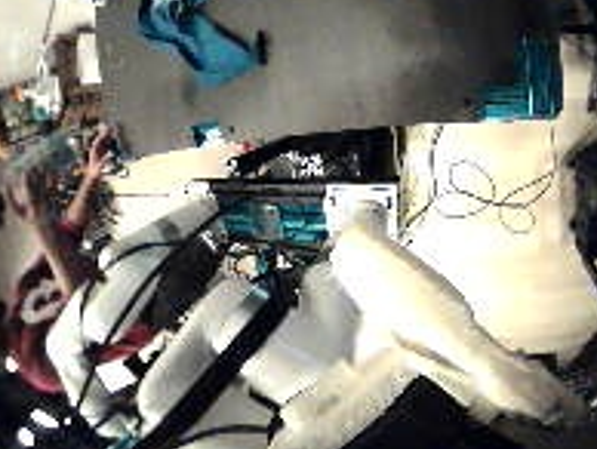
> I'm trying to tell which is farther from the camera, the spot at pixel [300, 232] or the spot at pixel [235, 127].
the spot at pixel [300, 232]
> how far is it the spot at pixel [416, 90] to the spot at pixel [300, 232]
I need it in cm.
about 38.6 cm
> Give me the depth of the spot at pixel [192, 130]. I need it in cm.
about 43.8 cm
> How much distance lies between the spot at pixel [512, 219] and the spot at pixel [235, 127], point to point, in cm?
about 128.7 cm
